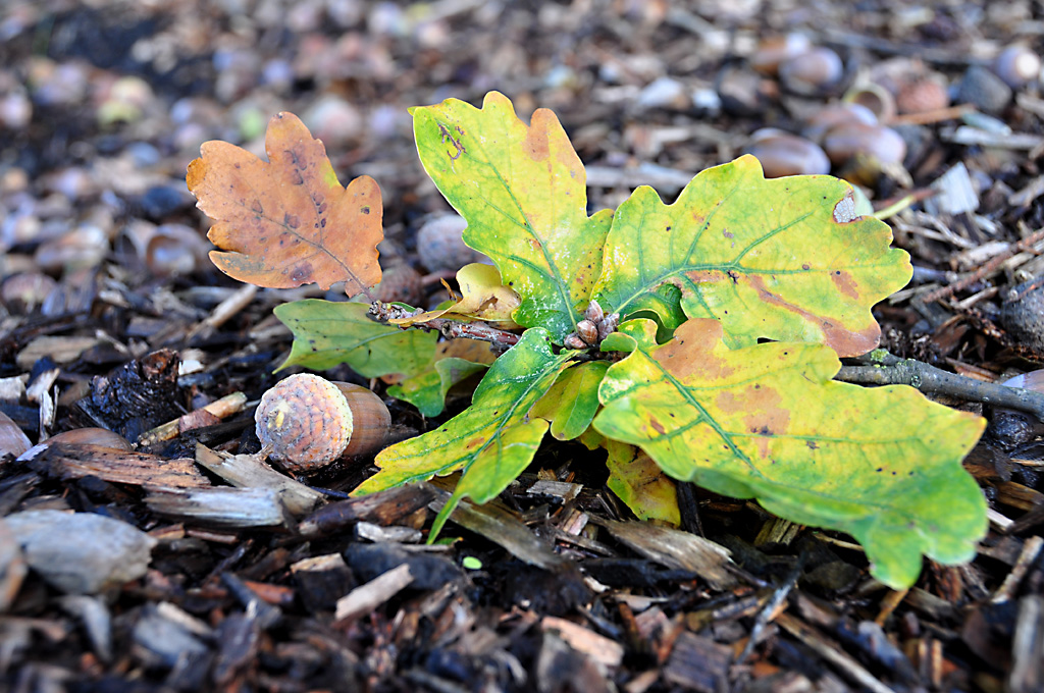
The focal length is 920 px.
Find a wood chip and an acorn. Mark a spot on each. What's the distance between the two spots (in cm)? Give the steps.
Wood chip: pixel (120, 466), depth ≈ 16.5 cm
Acorn: pixel (319, 422), depth ≈ 16.9 cm
Difference in the image plane ≈ 3.6 cm
Depth difference = 16.9 − 16.5 = 0.4 cm
Total distance = √(difference in the image plane² + depth difference²) = √(3.6² + 0.4²) = 3.6 cm
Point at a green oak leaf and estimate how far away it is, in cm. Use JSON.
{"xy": [802, 441], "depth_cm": 14.6}
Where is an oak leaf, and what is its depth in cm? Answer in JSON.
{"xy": [289, 213], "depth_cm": 16.7}
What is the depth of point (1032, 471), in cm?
16.7
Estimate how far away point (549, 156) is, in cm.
17.2
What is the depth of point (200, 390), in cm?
20.6
